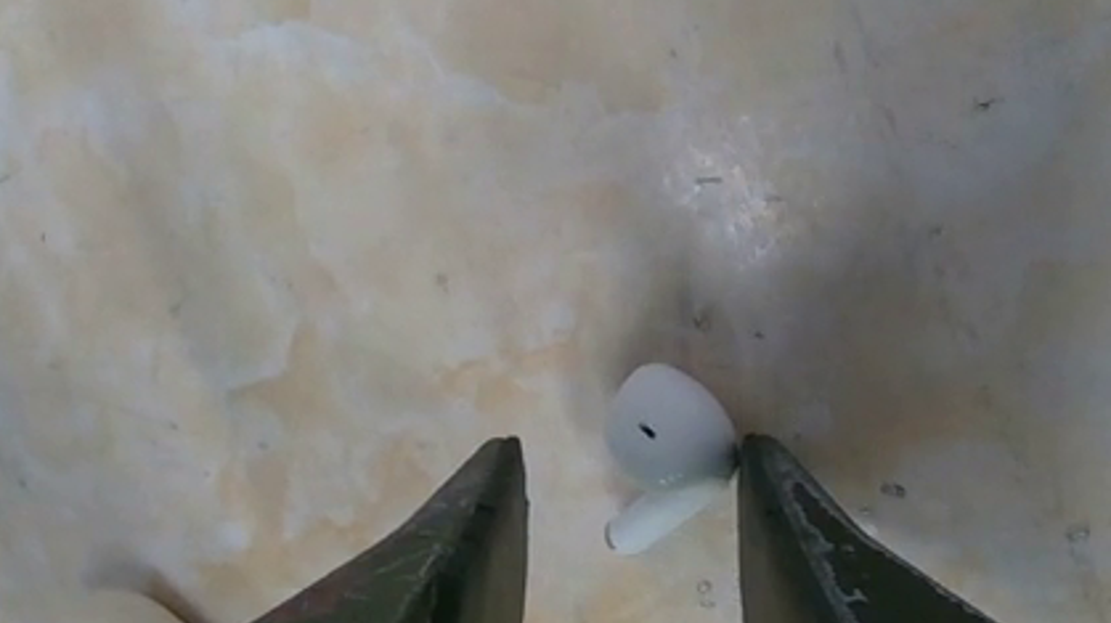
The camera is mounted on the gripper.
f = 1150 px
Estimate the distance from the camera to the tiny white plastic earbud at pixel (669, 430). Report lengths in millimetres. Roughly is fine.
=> 152 mm
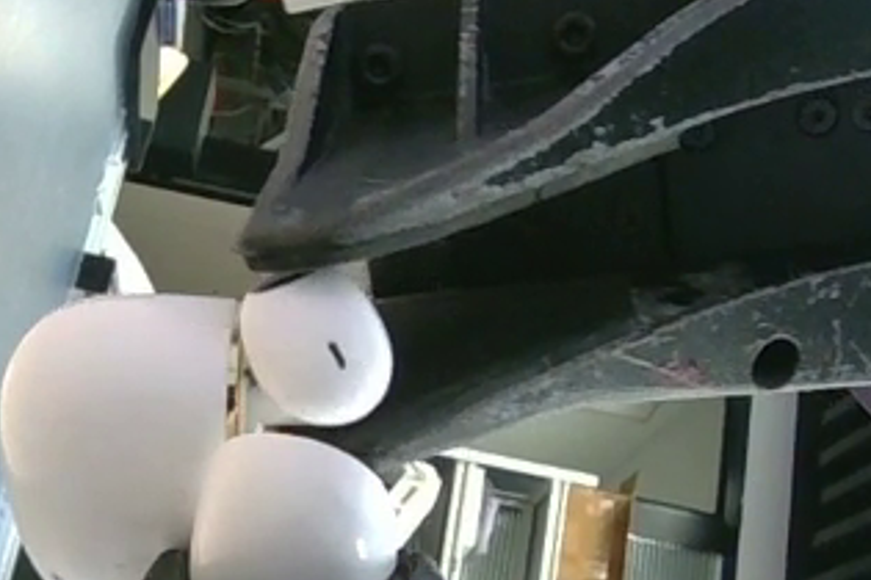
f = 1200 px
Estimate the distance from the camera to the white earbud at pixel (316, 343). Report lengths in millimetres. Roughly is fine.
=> 136 mm
